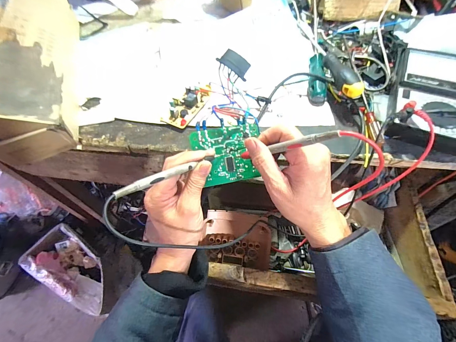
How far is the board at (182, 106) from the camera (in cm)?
39.7
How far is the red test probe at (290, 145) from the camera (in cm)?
24.4
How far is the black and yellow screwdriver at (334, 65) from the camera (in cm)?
39.7
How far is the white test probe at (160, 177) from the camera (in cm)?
26.3
